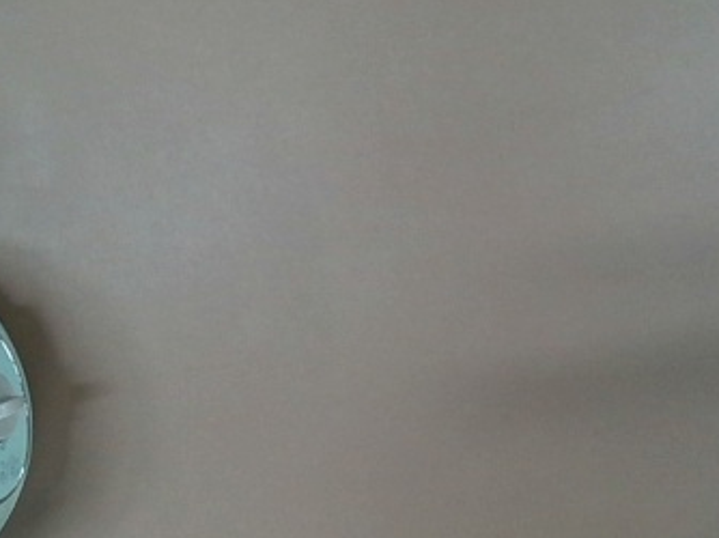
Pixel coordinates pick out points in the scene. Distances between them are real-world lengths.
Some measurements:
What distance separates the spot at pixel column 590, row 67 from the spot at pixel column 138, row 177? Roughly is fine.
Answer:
31 cm
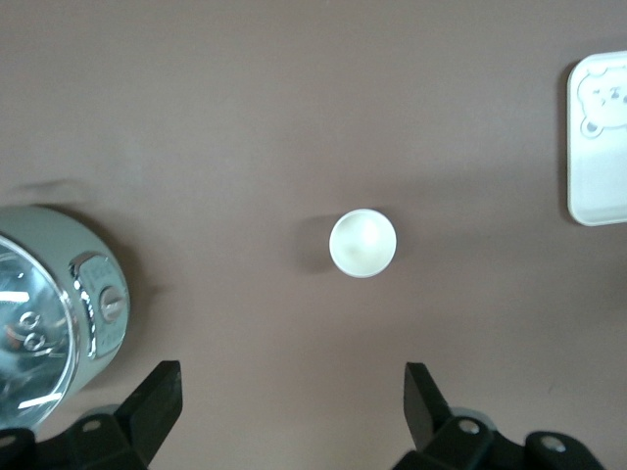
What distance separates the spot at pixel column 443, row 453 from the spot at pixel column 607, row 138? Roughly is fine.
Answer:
58 cm
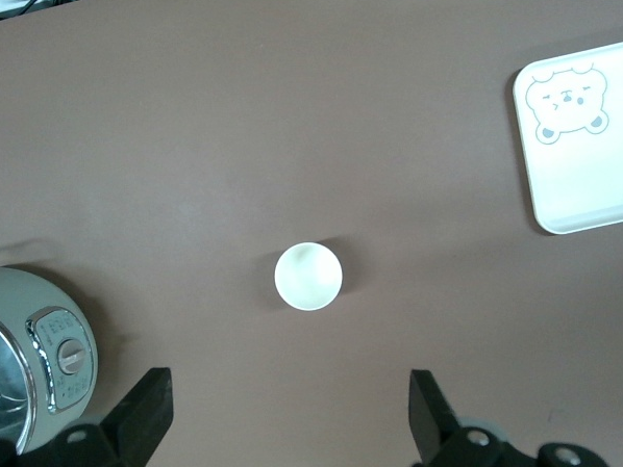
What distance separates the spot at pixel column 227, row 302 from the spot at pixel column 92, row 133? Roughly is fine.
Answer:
29 cm
